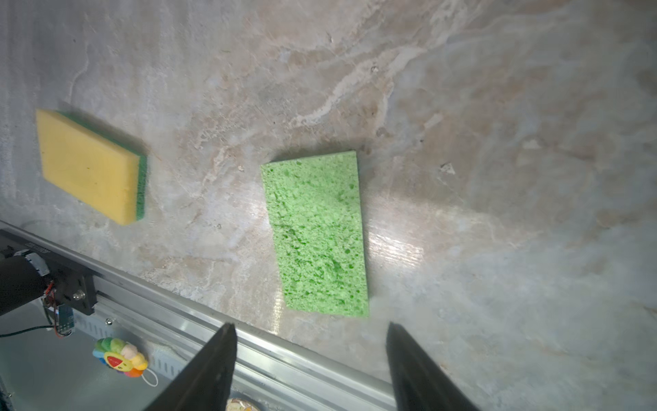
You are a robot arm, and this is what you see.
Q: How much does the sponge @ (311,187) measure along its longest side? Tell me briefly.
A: A ruler laid along the sponge @ (311,187) would read about 115 millimeters.
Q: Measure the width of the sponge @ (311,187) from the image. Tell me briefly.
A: The width across the sponge @ (311,187) works out to 68 millimeters.
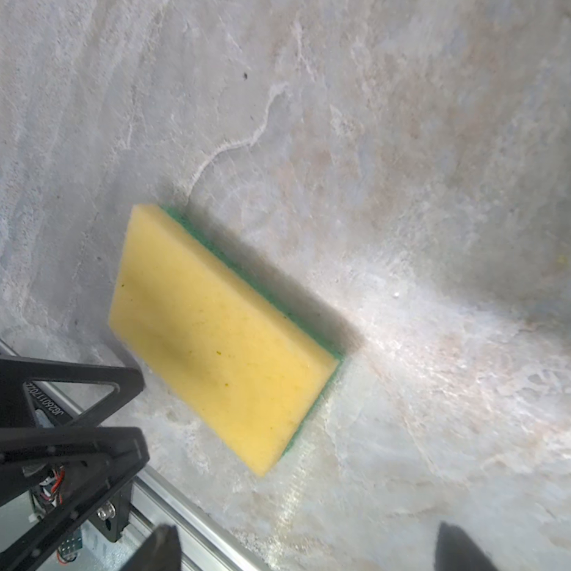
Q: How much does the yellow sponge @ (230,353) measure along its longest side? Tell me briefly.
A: A ruler laid along the yellow sponge @ (230,353) would read about 114 millimeters.
